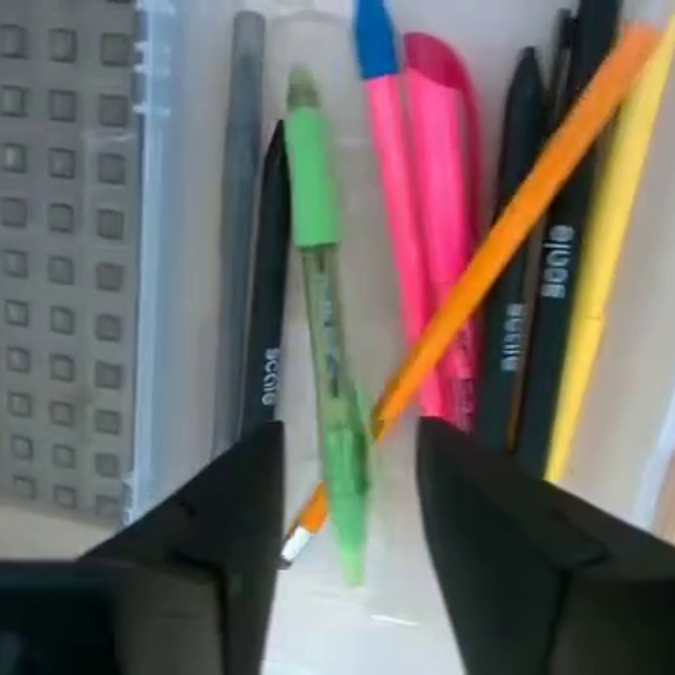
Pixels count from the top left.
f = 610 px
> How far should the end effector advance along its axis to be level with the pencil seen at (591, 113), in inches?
1.8 in
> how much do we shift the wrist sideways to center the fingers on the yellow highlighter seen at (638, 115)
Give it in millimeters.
69 mm to the right
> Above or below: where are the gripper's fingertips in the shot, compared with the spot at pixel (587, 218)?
Below
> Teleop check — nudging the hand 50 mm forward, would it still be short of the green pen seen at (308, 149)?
Yep
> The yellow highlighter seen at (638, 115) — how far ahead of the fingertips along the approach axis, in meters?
0.055 m
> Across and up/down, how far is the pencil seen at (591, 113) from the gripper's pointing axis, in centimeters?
5.4 cm to the right, then 5.8 cm up
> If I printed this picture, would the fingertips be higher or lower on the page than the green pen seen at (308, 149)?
Lower
